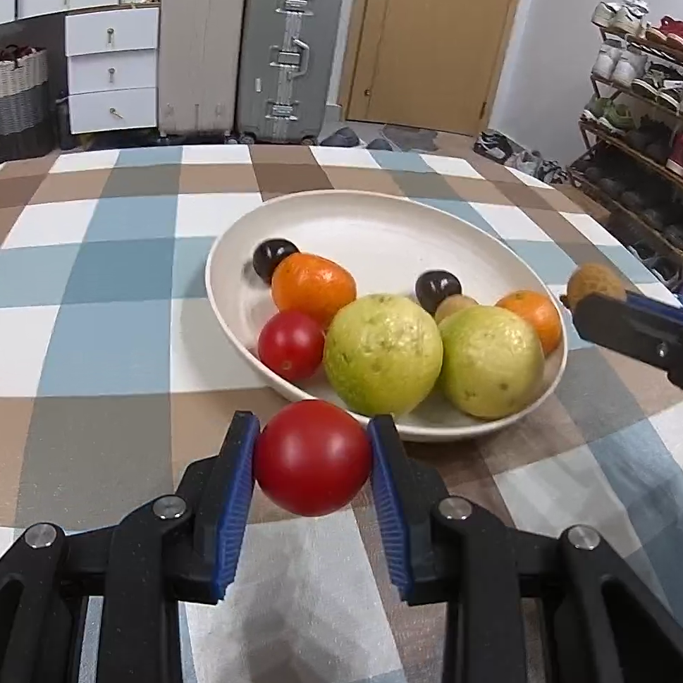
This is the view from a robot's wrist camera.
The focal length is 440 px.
the red tomato physical width: 3.0 centimetres.
range to the red tomato: 10.2 centimetres.
the white bowl depth estimate: 29.8 centimetres.
